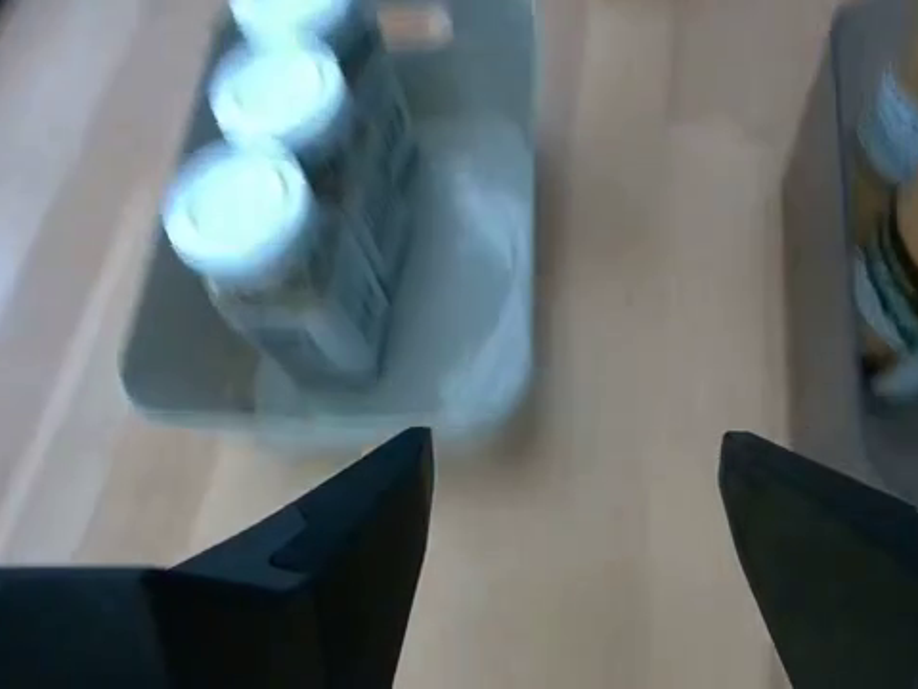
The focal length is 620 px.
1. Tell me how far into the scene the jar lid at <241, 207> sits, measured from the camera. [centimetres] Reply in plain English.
That's 18.7 cm.
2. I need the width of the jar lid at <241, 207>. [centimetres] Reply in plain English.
Looks like 4.5 cm.
